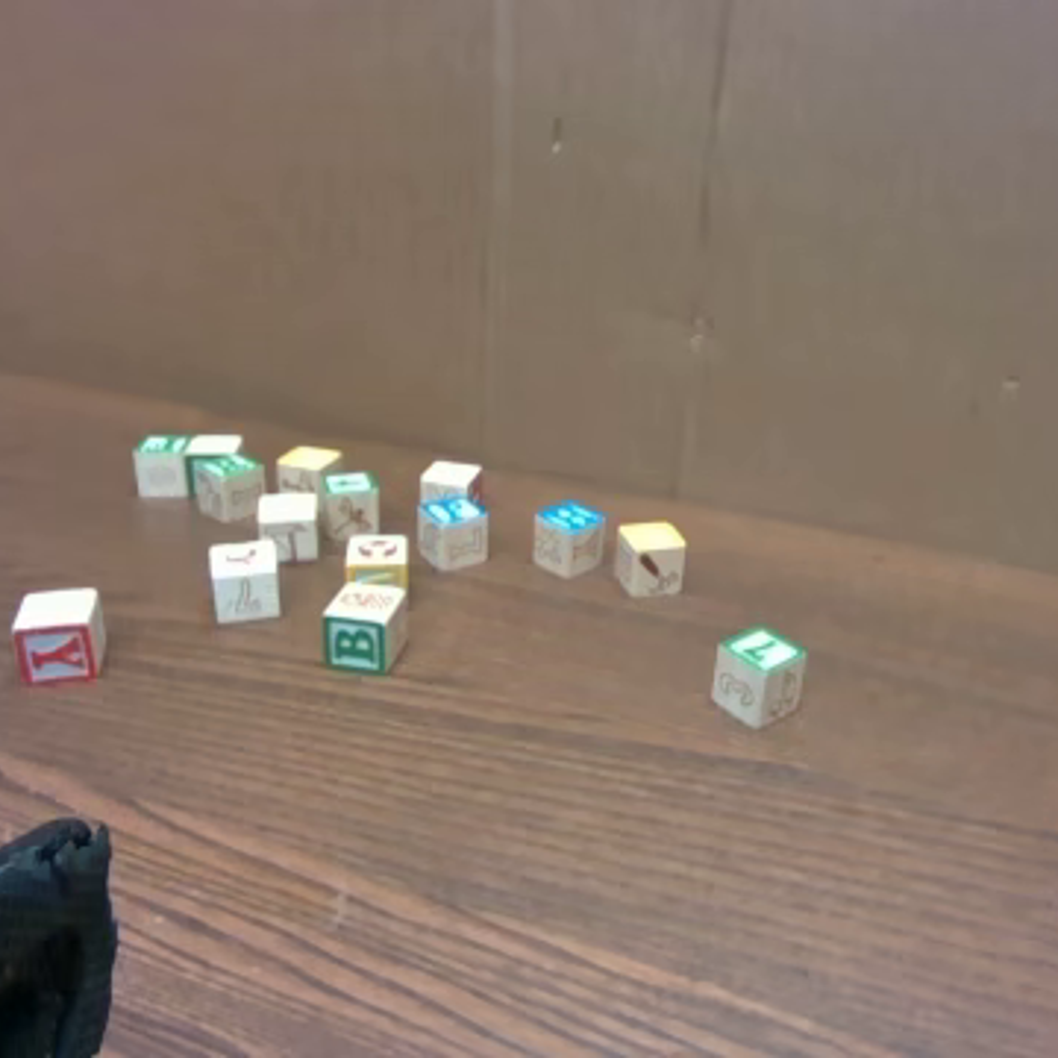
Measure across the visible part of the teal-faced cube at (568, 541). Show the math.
True span: about 4.3 cm
Edges: (566, 577), (572, 501)
Span in the image = sqrt((572 - 566)^2 + (577 - 501)^2) = 76 px
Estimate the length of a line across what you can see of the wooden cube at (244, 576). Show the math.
True span: about 3.7 cm
Edges: (242, 545), (247, 618)
Span in the image = sqrt((247 - 242)^2 + (618 - 545)^2) = 73 px
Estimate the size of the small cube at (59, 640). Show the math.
True span: about 3.9 cm
Edges: (55, 593), (63, 681)
Span in the image = sqrt((63 - 55)^2 + (681 - 593)^2) = 88 px
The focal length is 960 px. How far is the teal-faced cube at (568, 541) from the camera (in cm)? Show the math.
Distance from the camera = focal length * true span / span in the image = 960 * 4.3 / 76 = 54.3 cm
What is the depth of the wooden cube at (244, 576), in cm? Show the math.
Distance from the camera = focal length * true span / span in the image = 960 * 3.7 / 73 = 48.7 cm
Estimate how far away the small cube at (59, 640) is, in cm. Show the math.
Distance from the camera = focal length * true span / span in the image = 960 * 3.9 / 88 = 42.5 cm
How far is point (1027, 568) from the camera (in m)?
0.597
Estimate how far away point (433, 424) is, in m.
0.708
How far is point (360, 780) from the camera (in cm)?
37.9
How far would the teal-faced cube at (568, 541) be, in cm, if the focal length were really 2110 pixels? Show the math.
Distance from the camera = focal length * true span / span in the image = 2110 * 4.3 / 76 = 119.4 cm
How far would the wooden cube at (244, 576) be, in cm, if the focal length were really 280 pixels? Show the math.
Distance from the camera = focal length * true span / span in the image = 280 * 3.7 / 73 = 14.2 cm
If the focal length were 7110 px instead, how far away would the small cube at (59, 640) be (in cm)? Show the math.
Distance from the camera = focal length * true span / span in the image = 7110 * 3.9 / 88 = 315.1 cm
